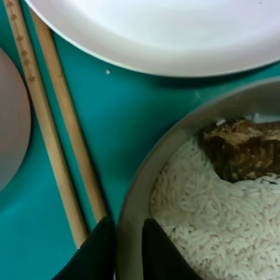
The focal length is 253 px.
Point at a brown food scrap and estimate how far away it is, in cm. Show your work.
Position in the image: (261, 148)
Edge pixels: (259, 123), (264, 175)
Span in pixels = √((264 - 259)² + (175 - 123)²) = 52 px
Physical span ≈ 2.1 cm
Distance = focal length · physical span / span in pixels = 253 · 2.1 / 52 = 10.2 cm
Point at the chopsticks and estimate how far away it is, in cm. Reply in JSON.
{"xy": [49, 133], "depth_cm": 13.5}
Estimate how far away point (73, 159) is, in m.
0.139
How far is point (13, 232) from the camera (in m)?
0.148
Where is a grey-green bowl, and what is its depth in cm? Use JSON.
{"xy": [193, 148], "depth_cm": 11.2}
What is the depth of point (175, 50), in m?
0.120
